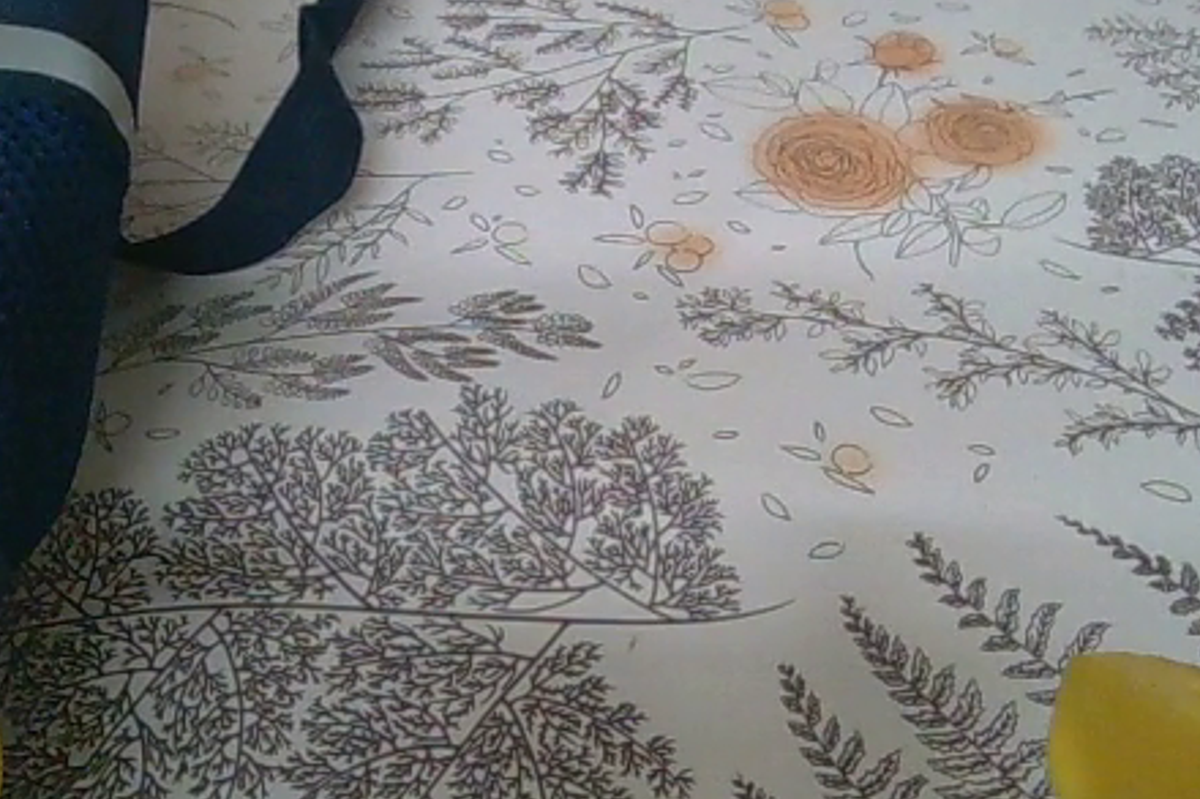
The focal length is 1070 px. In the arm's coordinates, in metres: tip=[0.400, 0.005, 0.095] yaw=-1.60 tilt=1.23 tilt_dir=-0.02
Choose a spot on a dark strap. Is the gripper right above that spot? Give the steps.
Dark strap: at (315, 64)
Spot straight below the gripper: below the image
Error right in the image ≈ -0.054 m
Error up in the image ≈ 0.209 m
Image right, in the arm's axes = (cos(yaw), sin(yaw)) = (cos(-1.60), sin(-1.60)) = (-0.029, -1.000)
Image up, in the arm's axes = (-sin(yaw), cos(yaw)) = (1.000, -0.029)
Move = error right × image right + error up × image up = -0.054 × (-0.029, -1.000) + 0.209 × (1.000, -0.029) = (0.211, 0.048) m
New position = tip + move = (0.400, 0.005) + (0.211, 0.048) = (0.611, 0.053) m
Distance to move = √(0.211² + 0.048²) = 0.216 m
Lined up (within 0.02 m)? 0.216 ≥ 0.02, so no
